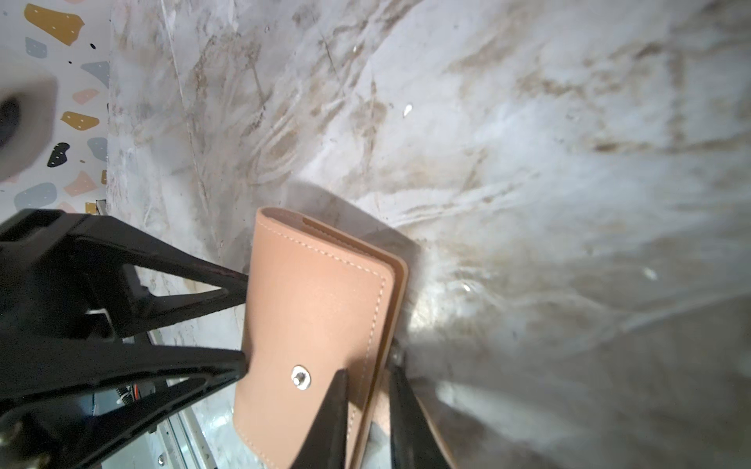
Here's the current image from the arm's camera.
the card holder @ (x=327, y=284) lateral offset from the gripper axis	left by 0.6 inches
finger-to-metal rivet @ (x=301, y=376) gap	1.2 inches
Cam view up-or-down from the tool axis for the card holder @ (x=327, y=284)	up
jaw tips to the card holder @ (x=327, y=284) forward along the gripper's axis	0.6 inches
